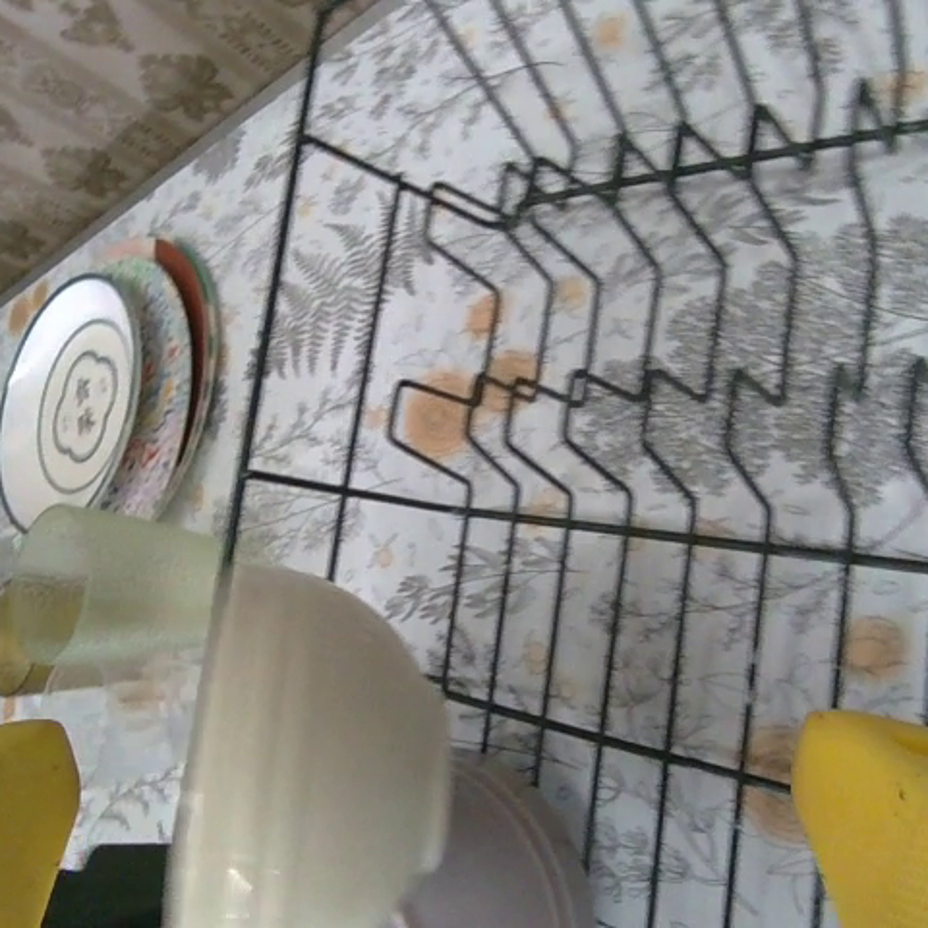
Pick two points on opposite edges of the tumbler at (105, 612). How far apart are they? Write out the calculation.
Actual span: about 7.5 cm
Edges: (96, 665), (123, 516)
Span in the image = sqrt((123 - 96)^2 + (665 - 516)^2) = 151 px
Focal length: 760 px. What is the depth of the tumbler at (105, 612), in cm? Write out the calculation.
Depth = focal length * actual span / span in the image = 760 * 7.5 / 151 = 37.7 cm
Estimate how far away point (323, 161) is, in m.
0.481
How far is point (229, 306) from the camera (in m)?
0.516
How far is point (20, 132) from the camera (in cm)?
59.4
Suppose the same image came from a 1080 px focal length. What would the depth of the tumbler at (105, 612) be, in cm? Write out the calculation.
Depth = focal length * actual span / span in the image = 1080 * 7.5 / 151 = 53.6 cm
